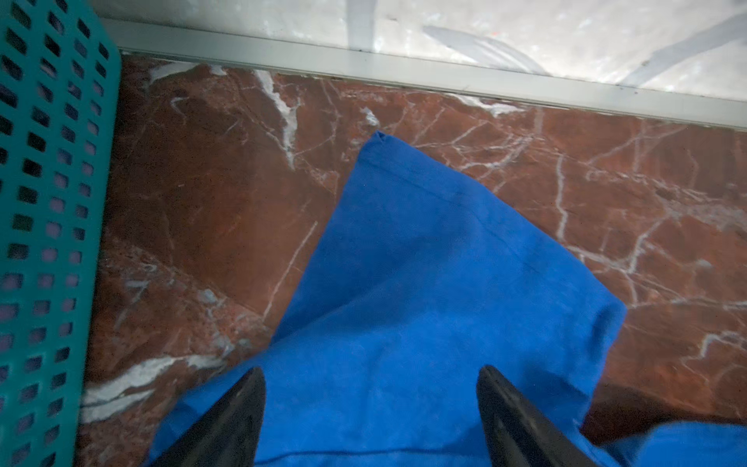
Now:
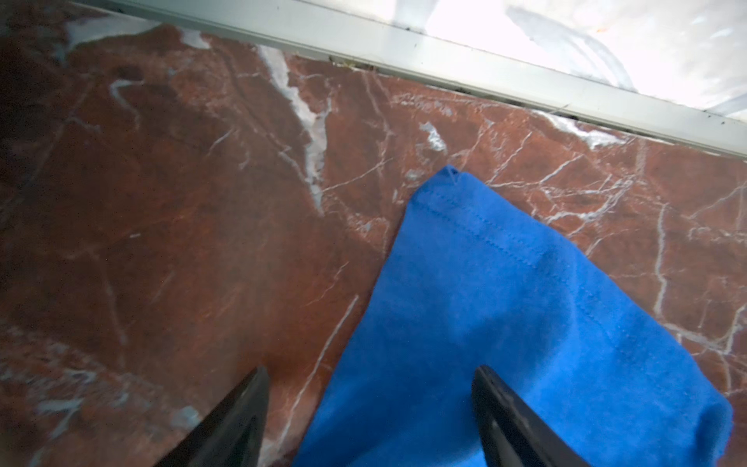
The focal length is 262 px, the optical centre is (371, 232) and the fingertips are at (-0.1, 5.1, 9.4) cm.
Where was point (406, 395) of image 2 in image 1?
[353, 288]
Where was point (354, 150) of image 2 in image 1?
[315, 128]
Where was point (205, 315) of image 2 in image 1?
[219, 233]
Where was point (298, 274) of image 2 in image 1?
[278, 208]
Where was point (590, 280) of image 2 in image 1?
[497, 210]
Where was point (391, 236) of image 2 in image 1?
[341, 182]
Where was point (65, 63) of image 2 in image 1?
[148, 91]
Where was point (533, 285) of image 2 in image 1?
[449, 213]
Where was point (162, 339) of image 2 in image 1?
[194, 247]
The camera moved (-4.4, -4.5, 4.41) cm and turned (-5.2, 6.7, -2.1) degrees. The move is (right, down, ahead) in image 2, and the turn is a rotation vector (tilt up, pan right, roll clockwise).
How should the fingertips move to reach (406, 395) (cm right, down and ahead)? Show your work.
Same point in image 1: (353, 288)
Lens distortion: small
With the camera's turn undone = (353, 288) rotated by (5.2, -6.7, 2.1) degrees = (321, 263)
Disparity in y = 263 - 395 = -132 px
Pixels from centre = 263 - 232 = 31 px
Depth = (focal length * move down - pixels from centre * move ahead) / disparity = (262 * (-4.5) - 31 * 4.41) / (-132) = (-1179 - 136.71) / (-132) = -1315.71 / (-132) = 10.0 cm
Right of the camera ≈ 1.3 cm
Down from the camera ≈ 5.8 cm
Offset = (right, down, depth) - fingertips = (1.3, 5.8, 10.0) - (-0.1, 5.1, 9.4) = (1.4, 0.7, 0.6) cm
Between the fingers? yes
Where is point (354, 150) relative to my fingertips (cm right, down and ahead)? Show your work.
Same point in image 1: (315, 128)
Lens distortion: small
With the camera's turn undone = (315, 128) rotated by (5.2, -6.7, 2.1) degrees = (283, 93)
Disparity in x = 283 - 354 = -71 px
Pixels from centre = 283 - 371 = -88 px
Depth = (focal length * move right - pixels from centre * move ahead) / disparity = (262 * (-4.4) - (-88) * 4.41) / (-71) = (-1152.8 - (-388.08)) / (-71) = -764.72 / (-71) = 10.8 cm
Right of the camera ≈ -0.7 cm
Down from the camera ≈ -3.1 cm
Offset = (right, down, depth) - fingertips = (-0.7, -3.1, 10.8) - (-0.1, 5.1, 9.4) = (-0.6, -8.2, 1.4) cm
Between the fingers? no
